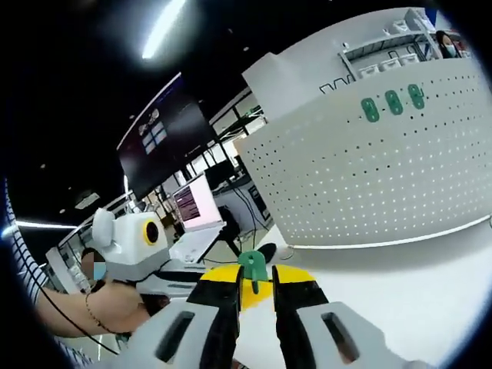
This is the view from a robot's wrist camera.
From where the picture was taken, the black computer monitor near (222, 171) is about 2985 millimetres away.
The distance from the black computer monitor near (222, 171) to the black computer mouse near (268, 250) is 2589 millimetres.
